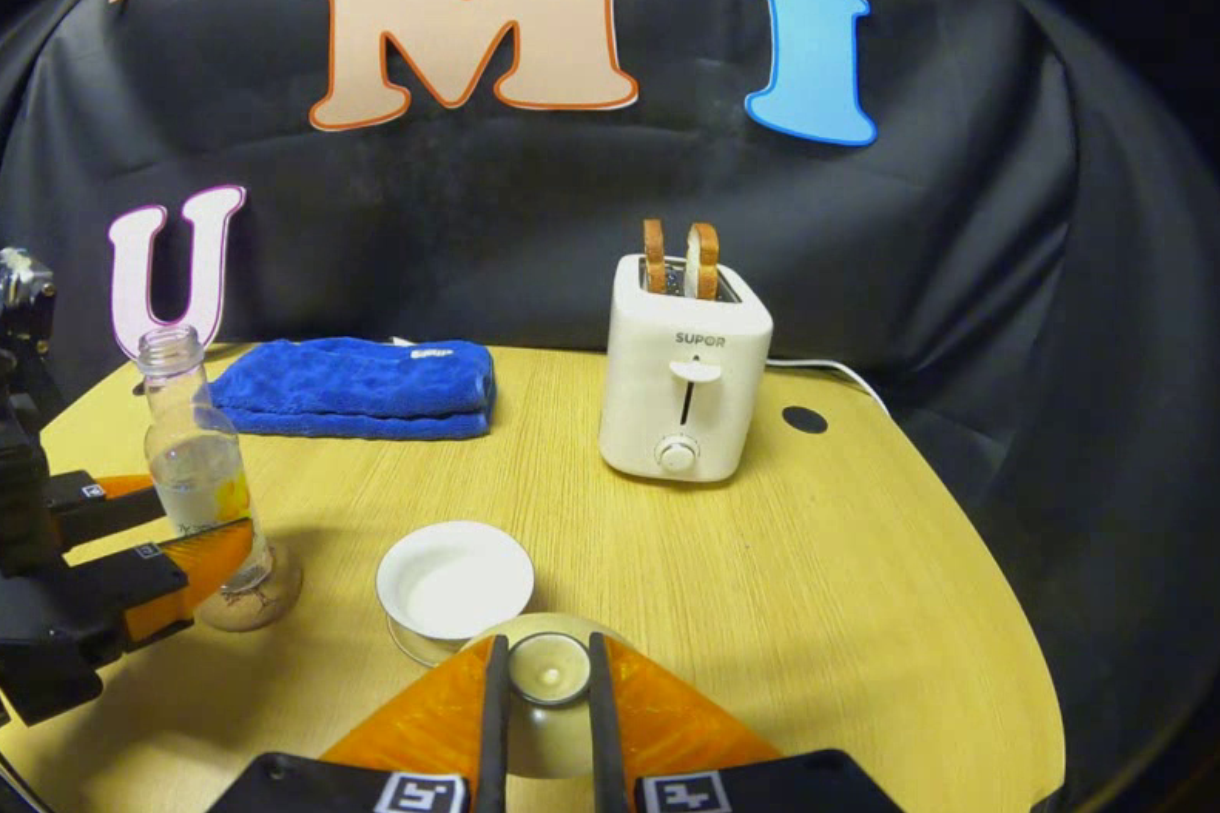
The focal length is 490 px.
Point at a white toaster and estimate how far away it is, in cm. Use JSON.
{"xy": [688, 341], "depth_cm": 34.1}
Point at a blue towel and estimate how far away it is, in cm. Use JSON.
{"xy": [310, 387], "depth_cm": 50.0}
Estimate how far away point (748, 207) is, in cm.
48.7
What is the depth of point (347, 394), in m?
0.479
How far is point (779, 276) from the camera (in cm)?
52.1
